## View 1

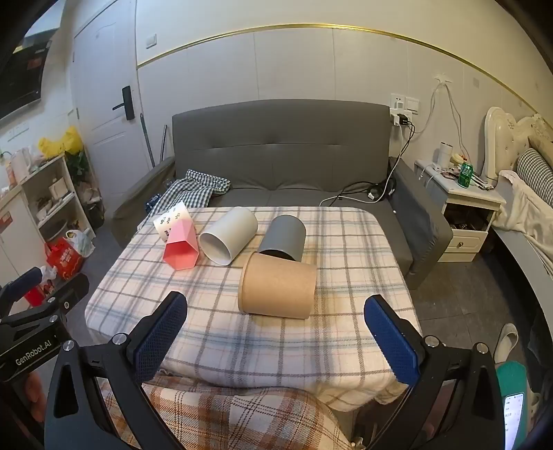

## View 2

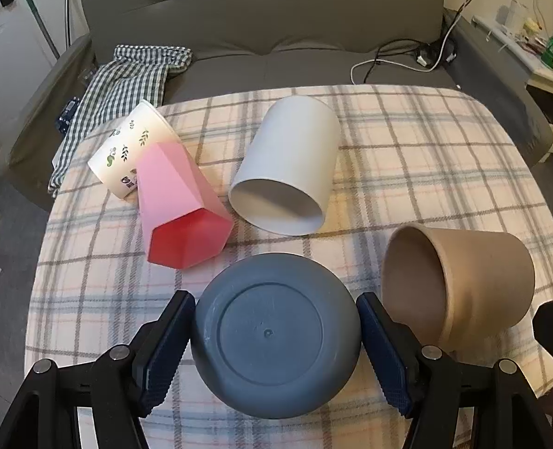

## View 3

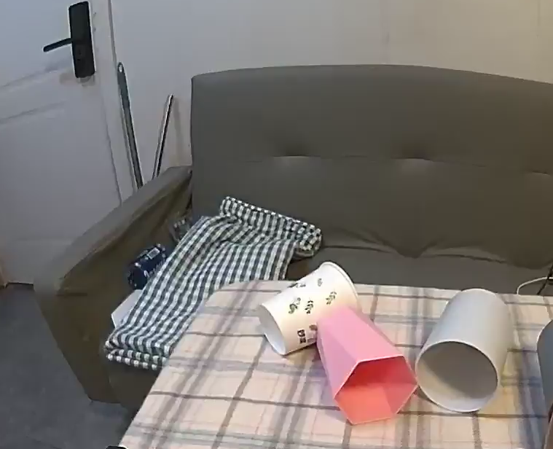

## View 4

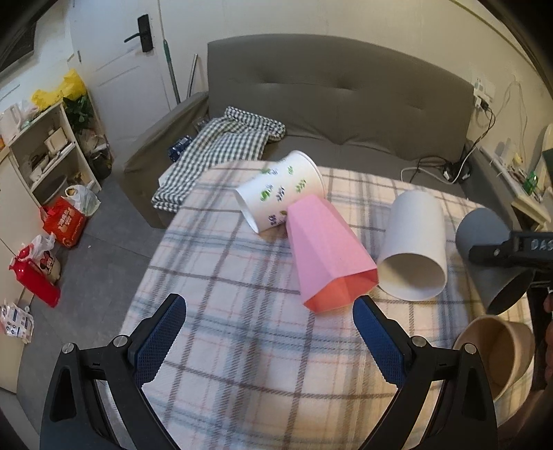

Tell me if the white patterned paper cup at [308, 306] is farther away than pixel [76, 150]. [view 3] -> no
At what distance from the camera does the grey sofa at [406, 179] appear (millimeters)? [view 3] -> 1013 millimetres
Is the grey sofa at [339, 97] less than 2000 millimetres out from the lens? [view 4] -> yes
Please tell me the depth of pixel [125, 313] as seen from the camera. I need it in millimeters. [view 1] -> 274 millimetres
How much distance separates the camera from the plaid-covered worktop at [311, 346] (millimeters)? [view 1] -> 238 millimetres
